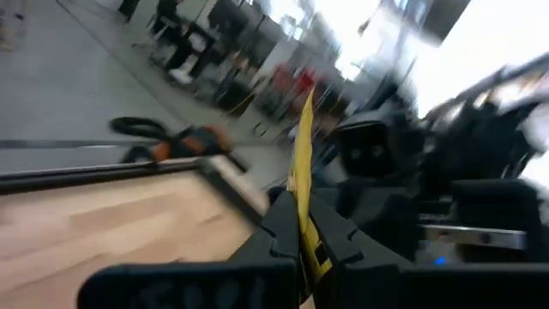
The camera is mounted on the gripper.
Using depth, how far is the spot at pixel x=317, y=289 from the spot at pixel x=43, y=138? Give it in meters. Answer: About 2.198 m
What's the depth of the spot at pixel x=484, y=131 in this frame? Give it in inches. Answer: About 8.5 in
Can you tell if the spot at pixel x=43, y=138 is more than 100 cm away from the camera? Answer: Yes
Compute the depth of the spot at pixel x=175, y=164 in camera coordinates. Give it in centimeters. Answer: About 64.4 cm
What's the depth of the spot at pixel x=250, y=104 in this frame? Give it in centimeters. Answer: About 519.5 cm
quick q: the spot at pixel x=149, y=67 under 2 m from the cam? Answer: No
